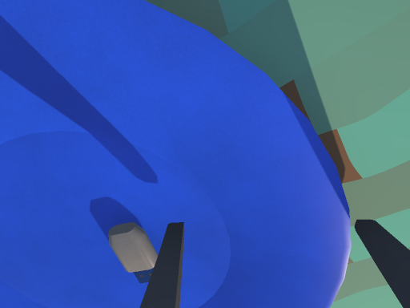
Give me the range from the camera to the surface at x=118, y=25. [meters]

0.07

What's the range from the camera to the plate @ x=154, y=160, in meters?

0.11

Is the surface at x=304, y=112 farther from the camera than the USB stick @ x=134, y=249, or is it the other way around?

USB stick @ x=134, y=249

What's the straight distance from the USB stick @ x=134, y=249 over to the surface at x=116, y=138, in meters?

0.05

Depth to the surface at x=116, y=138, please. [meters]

0.10

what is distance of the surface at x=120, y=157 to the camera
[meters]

0.11

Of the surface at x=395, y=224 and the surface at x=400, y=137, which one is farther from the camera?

surface at x=395, y=224

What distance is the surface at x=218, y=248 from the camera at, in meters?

0.13

